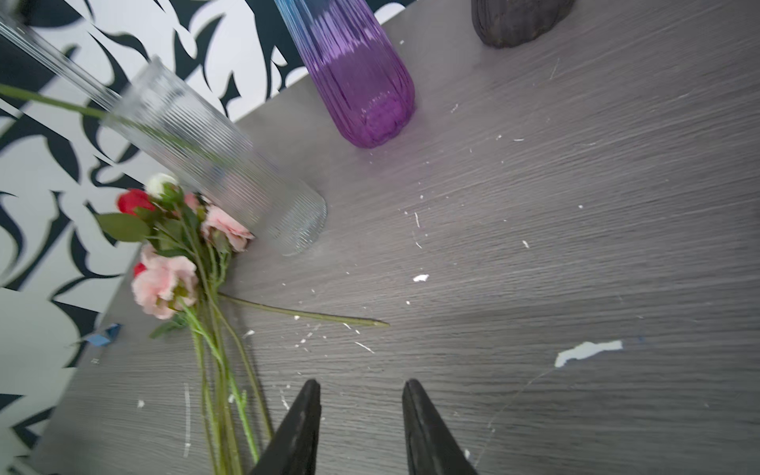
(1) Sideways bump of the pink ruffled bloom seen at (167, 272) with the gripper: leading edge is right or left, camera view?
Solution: Left
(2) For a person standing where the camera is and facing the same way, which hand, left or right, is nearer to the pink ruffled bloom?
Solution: Left
